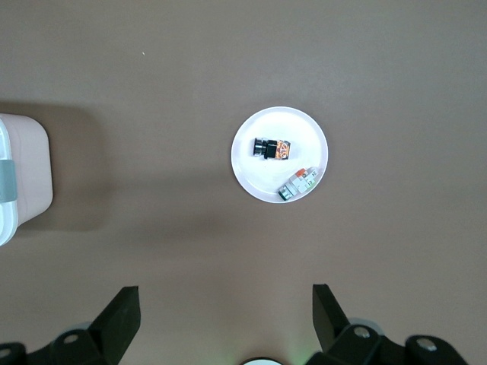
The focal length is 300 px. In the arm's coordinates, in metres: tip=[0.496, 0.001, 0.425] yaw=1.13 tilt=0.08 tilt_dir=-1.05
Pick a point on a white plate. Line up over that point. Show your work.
White plate: at (261, 176)
Spot straight below the gripper: (247, 174)
Offset right in the image ≈ 0.027 m
Offset up in the image ≈ -0.004 m
Image right, in the arm's axes = (cos(yaw), sin(yaw)) = (cos(1.13), sin(1.13)) = (0.427, 0.904)
Image up, in the arm's axes = (-sin(yaw), cos(yaw)) = (-0.904, 0.427)
Move = offset right * image right + offset up * image up = 0.027 * (0.427, 0.904) + (-0.004) * (-0.904, 0.427) = (0.015, 0.023) m
Goal = tip + move = (0.496, 0.001) + (0.015, 0.023) = (0.511, 0.024) m
Distance to move = sqrt(0.015^2 + 0.023^2) = 0.027 m
Lined up before moving (within 0.02 m)? 0.027 >= 0.02, so no
